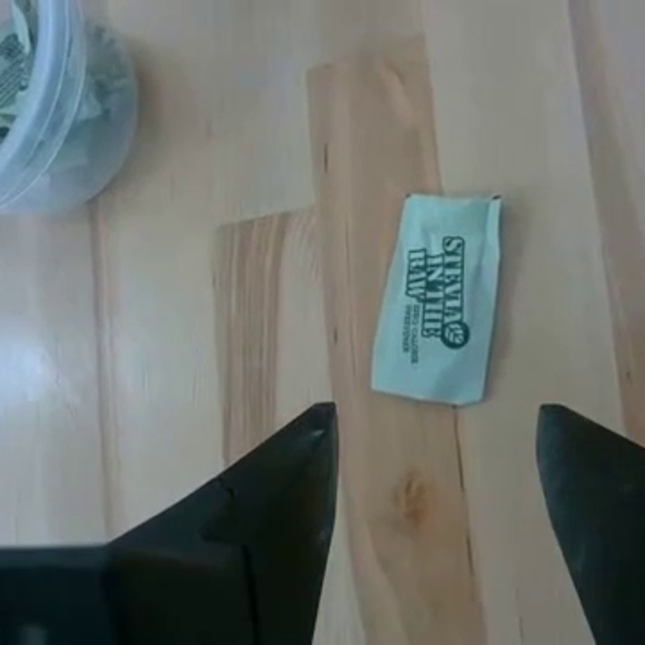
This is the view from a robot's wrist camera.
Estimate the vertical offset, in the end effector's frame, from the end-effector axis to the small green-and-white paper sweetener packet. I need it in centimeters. up 0.3 centimeters
